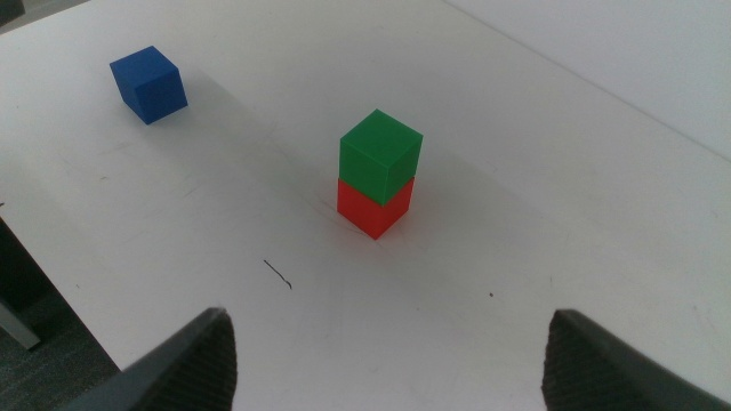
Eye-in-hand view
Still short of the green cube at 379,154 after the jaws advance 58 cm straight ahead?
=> No
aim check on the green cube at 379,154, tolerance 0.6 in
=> No
